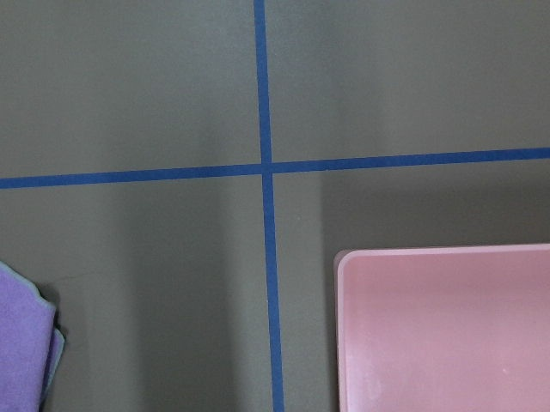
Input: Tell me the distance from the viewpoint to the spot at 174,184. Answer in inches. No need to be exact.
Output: 15 inches
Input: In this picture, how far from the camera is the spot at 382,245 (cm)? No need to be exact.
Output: 37 centimetres
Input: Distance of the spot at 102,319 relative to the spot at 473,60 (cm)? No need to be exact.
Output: 43 centimetres
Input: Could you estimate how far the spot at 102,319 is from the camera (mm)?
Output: 376 millimetres
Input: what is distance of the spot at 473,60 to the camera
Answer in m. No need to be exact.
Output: 0.37 metres
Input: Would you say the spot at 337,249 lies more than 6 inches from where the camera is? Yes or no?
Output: yes
